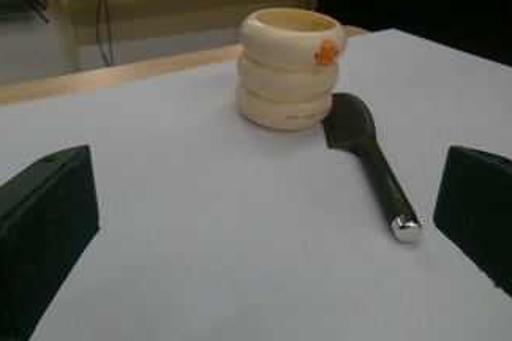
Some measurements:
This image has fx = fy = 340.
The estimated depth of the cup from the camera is 303 mm.
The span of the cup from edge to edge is 96 mm.
